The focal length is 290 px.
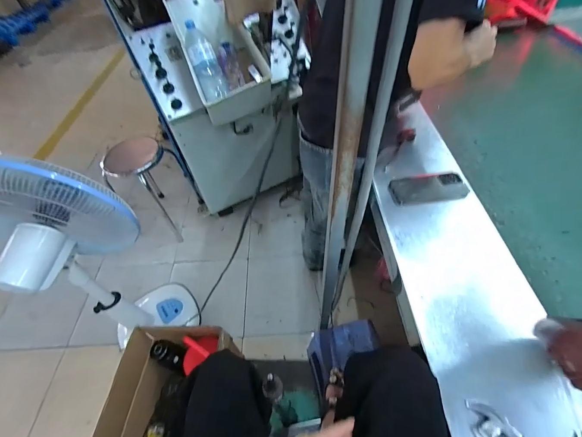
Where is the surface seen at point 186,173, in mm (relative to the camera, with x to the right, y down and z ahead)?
(-512, -218, 1406)

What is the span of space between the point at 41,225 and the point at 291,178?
1.205m

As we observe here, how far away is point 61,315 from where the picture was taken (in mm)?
1361

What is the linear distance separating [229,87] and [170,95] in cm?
23.6

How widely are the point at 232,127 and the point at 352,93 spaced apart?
1.066 meters

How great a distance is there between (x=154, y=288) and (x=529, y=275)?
1.542 metres

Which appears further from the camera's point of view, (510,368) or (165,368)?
(165,368)

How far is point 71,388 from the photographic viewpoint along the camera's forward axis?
1226 mm

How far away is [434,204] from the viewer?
687 millimetres

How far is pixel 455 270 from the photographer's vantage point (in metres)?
0.580

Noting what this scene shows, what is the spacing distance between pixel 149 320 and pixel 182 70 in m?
1.017

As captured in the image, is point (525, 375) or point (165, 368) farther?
point (165, 368)

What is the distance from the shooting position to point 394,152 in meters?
0.785

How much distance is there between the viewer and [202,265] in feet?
5.184

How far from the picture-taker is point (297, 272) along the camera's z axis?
4.767 ft

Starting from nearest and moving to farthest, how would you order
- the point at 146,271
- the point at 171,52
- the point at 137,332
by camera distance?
the point at 137,332 → the point at 171,52 → the point at 146,271

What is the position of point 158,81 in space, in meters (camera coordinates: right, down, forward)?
(-0.505, -0.523, 1.097)

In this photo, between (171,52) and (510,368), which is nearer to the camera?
(510,368)

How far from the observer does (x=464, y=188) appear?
691mm

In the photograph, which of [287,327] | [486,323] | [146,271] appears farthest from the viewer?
[146,271]

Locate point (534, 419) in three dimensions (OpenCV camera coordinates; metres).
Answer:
(0.360, 0.297, 0.425)

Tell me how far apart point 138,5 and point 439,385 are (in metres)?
1.679

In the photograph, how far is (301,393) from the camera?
111.7 cm
